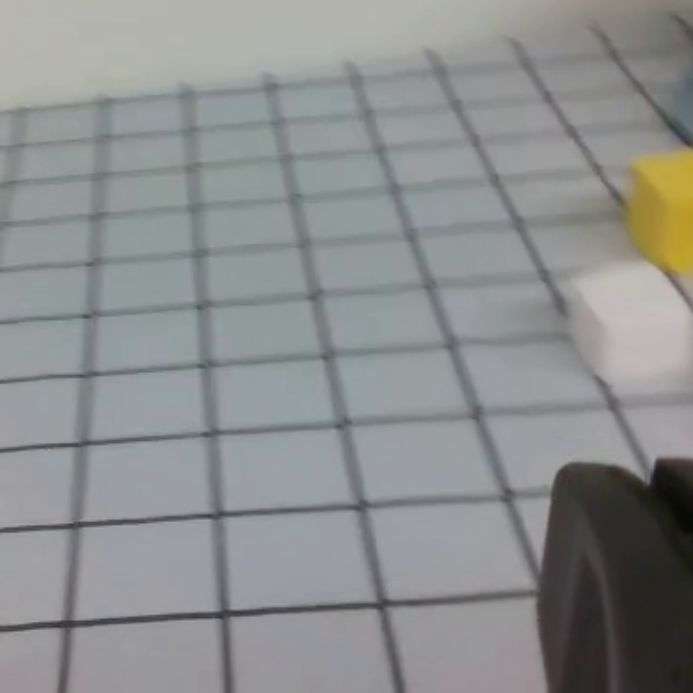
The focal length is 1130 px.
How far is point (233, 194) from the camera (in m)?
0.551
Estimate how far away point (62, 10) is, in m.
0.627
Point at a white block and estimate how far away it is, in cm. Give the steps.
Pixel: (634, 328)
Opposite edges: (570, 333), (689, 310)
Size in the image = √((689 - 570)² + (333 - 310)²) = 121 px
Physical size ≈ 4.3 cm
Distance = focal length × physical size / size in the image = 1130 × 4.3 / 121 = 40.2 cm
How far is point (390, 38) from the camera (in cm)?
65.9
